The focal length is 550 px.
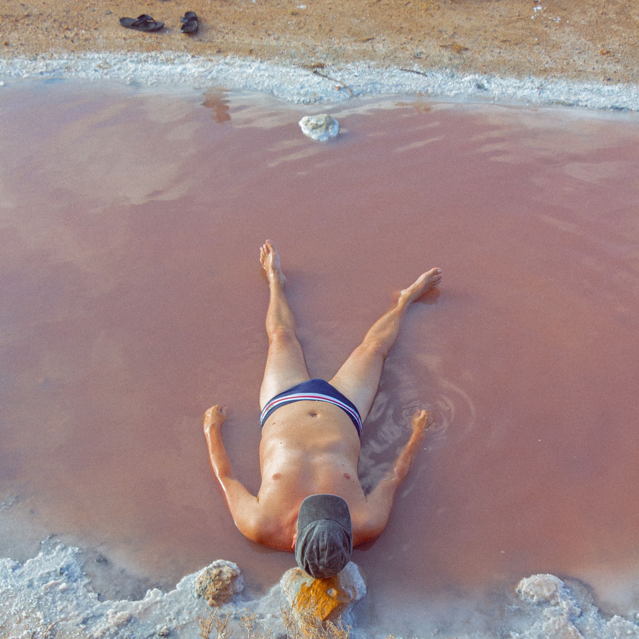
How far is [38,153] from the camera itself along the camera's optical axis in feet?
15.8

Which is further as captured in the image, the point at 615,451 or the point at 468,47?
the point at 468,47

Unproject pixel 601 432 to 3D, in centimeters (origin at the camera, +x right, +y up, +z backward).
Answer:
(161, -64, -315)

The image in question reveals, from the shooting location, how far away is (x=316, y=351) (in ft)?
11.6

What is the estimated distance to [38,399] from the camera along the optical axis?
128 inches

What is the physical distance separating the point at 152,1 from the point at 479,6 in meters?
3.73

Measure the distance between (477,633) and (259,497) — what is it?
1128 mm

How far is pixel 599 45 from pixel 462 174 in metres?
2.62

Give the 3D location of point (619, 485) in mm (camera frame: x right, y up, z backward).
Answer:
(1599, -885, -2951)

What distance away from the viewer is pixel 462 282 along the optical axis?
3941 millimetres

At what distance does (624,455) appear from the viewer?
10.0 feet

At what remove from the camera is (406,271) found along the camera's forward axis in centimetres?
399

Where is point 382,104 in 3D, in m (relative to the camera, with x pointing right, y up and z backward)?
(0.62, 2.10, -5.39)

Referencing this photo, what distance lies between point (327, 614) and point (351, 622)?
19 cm

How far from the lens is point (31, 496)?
2.86 metres

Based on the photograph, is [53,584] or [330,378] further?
[330,378]

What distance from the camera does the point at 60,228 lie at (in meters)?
4.22

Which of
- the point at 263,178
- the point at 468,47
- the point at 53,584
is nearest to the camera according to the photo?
the point at 53,584

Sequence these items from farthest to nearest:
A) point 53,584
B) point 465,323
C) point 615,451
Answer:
point 465,323, point 615,451, point 53,584

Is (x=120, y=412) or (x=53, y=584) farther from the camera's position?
(x=120, y=412)

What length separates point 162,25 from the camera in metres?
6.02

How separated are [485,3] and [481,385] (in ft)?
16.7

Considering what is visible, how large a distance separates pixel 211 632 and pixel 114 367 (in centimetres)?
168
